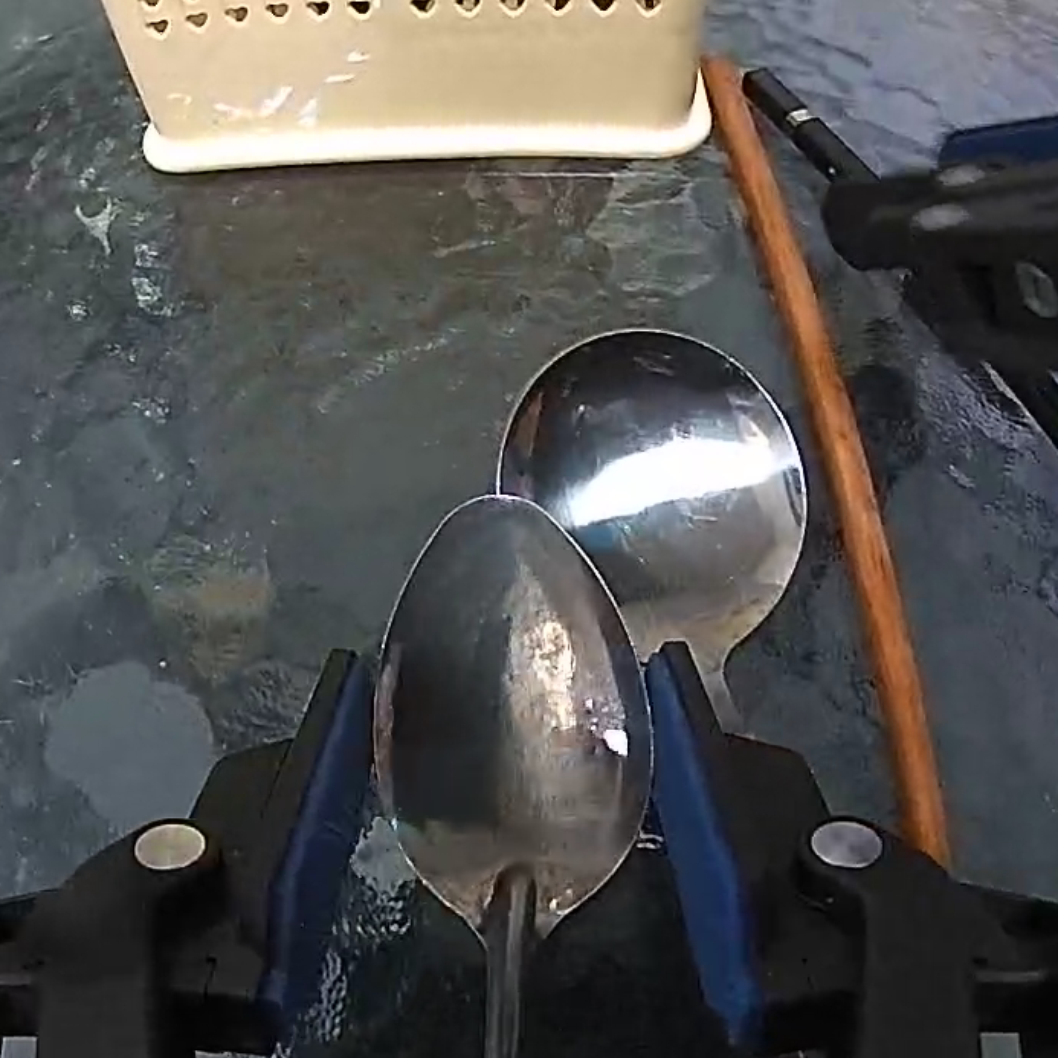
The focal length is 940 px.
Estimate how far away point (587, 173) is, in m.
0.20
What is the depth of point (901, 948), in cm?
6.2
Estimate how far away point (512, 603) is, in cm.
11.1
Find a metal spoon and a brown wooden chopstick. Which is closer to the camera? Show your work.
Metal spoon: at (670, 466), depth ≈ 13.2 cm
Brown wooden chopstick: at (764, 203), depth ≈ 18.4 cm
Comparison: 13.2 < 18.4
Closer to the camera: metal spoon
